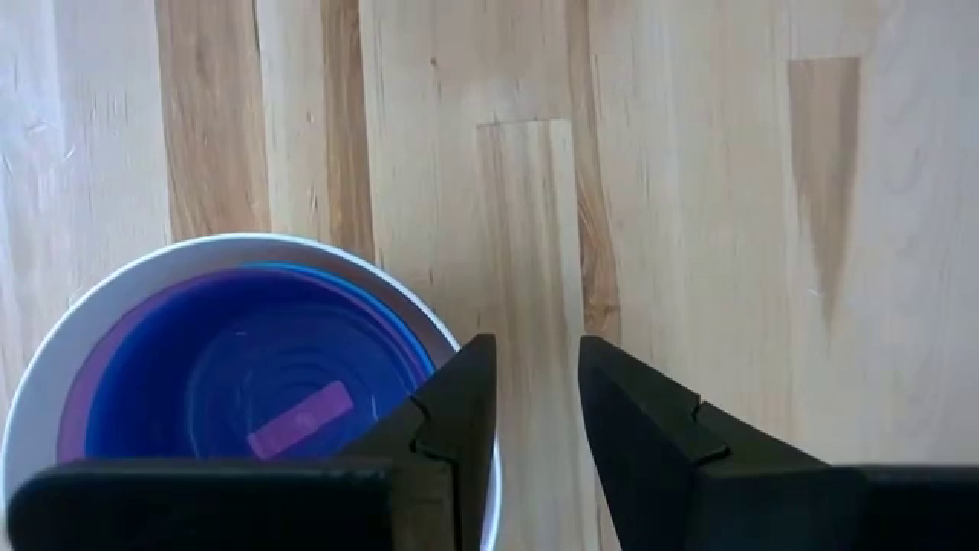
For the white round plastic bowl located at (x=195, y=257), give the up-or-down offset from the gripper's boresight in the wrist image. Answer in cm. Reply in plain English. Seen from the wrist camera, the white round plastic bowl sits off the gripper axis vertically, at 0.8 centimetres up.
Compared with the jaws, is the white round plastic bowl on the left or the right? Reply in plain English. To line up with the white round plastic bowl, the gripper must shift left.
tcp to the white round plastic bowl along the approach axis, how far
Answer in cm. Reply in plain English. Depth-wise, along the approach, the white round plastic bowl lies in front of the fingers by 5.6 centimetres.
